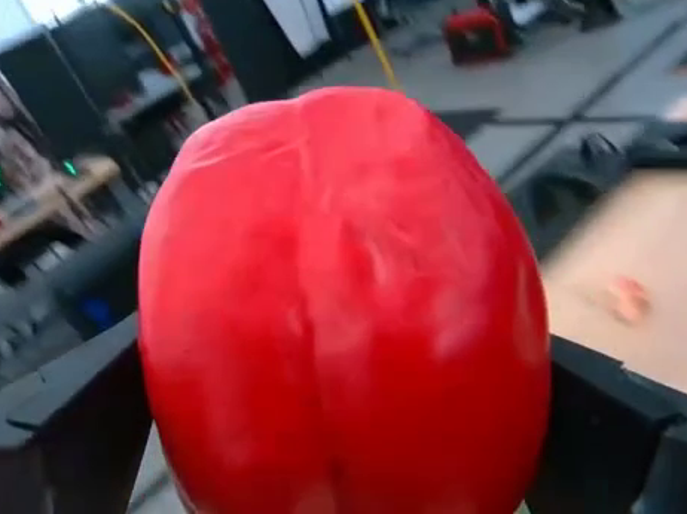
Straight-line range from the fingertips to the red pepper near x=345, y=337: 2 inches.
